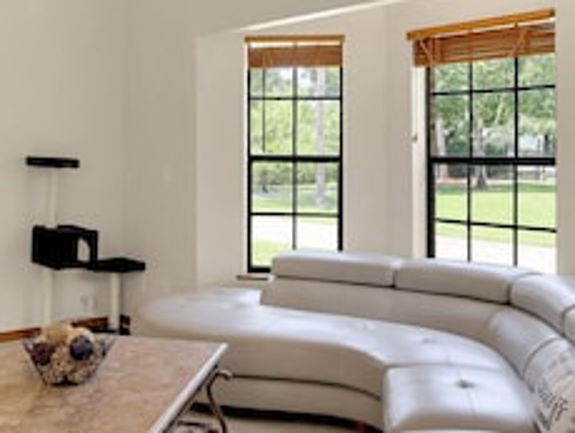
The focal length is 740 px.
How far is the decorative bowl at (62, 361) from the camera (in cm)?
270.7
